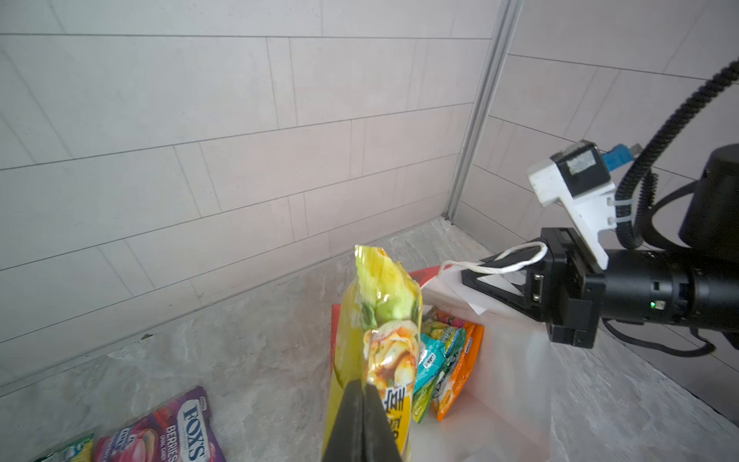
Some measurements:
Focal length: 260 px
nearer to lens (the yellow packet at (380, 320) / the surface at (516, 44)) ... yellow packet at (380, 320)
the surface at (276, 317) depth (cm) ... 57
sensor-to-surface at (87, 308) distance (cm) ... 48
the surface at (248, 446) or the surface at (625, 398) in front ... surface at (248, 446)
